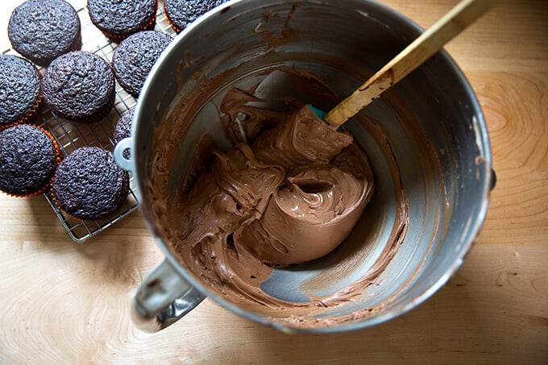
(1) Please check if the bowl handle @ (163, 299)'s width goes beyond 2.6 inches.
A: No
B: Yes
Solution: A
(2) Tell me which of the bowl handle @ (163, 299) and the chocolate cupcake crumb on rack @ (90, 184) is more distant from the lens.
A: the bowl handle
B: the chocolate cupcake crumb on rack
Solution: B
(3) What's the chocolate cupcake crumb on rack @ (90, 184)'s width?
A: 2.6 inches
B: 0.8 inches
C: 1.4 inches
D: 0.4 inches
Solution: A
